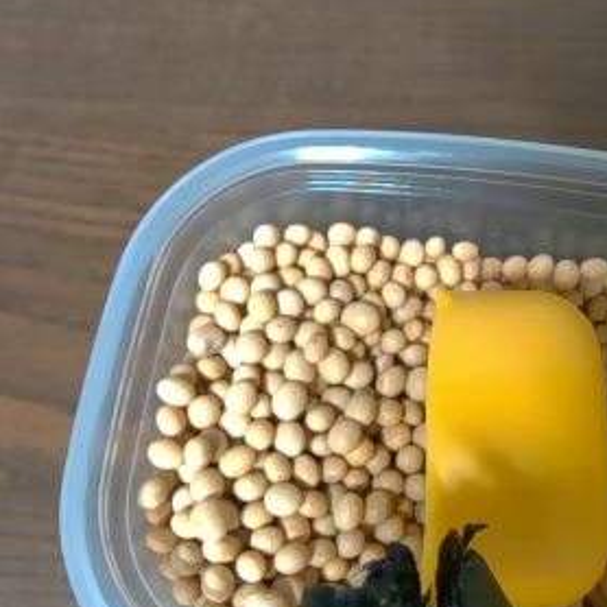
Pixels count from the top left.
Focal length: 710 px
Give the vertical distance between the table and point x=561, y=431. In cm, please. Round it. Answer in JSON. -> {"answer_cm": 8}
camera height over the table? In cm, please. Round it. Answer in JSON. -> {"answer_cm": 20}
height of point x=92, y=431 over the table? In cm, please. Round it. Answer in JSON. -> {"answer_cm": 7}
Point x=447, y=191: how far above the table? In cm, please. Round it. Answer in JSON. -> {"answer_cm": 6}
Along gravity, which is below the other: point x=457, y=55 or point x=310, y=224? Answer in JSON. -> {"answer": "point x=457, y=55"}
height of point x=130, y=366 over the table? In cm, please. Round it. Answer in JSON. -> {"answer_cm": 7}
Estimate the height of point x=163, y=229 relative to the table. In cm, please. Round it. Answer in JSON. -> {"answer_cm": 7}
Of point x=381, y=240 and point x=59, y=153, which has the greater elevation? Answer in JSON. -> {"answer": "point x=381, y=240"}
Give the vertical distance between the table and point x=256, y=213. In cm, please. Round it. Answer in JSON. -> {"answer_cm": 6}
